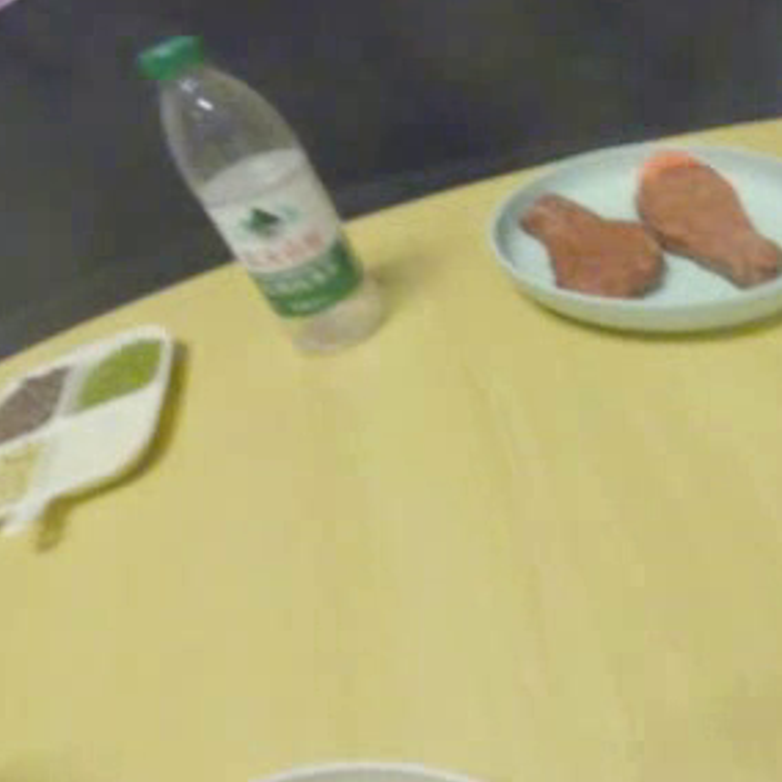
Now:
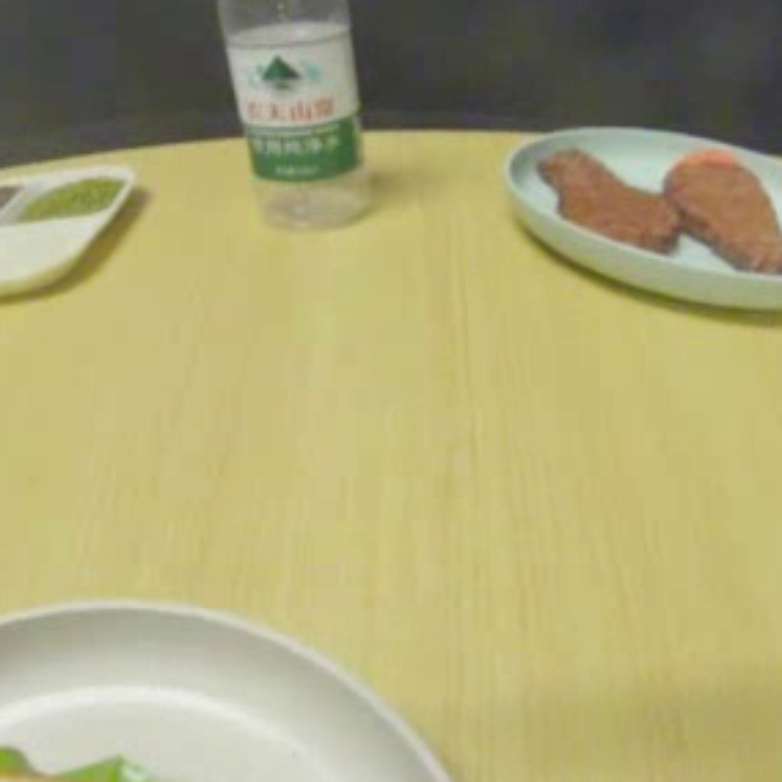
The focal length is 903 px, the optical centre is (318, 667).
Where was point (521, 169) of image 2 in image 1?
[506, 235]
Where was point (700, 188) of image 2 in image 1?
[668, 202]
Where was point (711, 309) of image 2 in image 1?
[716, 332]
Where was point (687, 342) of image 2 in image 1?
[702, 371]
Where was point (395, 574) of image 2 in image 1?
[507, 675]
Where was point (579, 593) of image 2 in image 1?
[663, 654]
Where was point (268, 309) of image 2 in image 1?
[328, 446]
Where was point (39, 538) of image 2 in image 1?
[209, 708]
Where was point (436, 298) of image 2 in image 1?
[468, 395]
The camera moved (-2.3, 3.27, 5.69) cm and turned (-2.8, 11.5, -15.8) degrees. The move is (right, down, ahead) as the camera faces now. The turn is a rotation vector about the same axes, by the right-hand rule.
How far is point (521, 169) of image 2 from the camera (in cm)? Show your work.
Match in image 1: (506, 235)
Lens distortion: too large to triangulate
Depth by eye ≈ 44.3 cm
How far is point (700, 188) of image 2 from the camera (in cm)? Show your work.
Match in image 1: (668, 202)
Lens distortion: too large to triangulate
Depth by eye ≈ 42.3 cm
